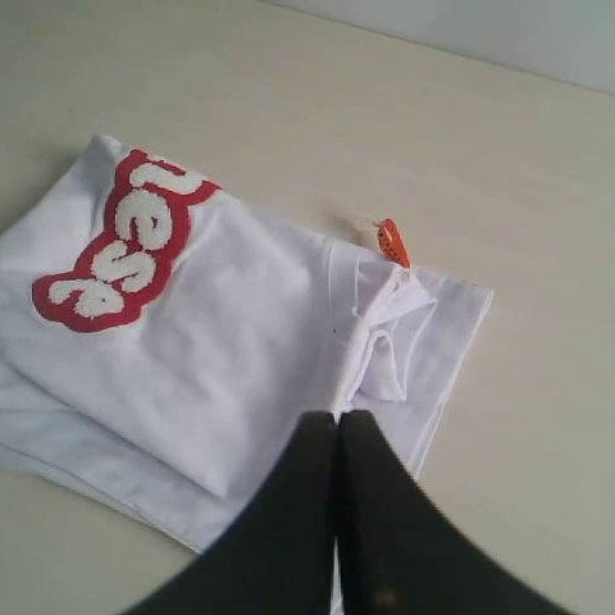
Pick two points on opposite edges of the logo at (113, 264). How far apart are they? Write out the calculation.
Physical size ≈ 13.0 cm
Opposite edges: (69, 327), (181, 169)
Apparent size = √((181 - 69)² + (327 - 169)²) = 194 px
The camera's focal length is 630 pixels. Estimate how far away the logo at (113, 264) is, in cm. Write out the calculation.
Depth = focal length × physical size / apparent size = 630 × 13.0 / 194 = 42.2 cm
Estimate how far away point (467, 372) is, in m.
0.387
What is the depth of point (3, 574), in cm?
32.8
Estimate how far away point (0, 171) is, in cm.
50.7
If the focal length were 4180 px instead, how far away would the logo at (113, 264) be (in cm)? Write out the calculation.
Depth = focal length × physical size / apparent size = 4180 × 13.0 / 194 = 280.1 cm
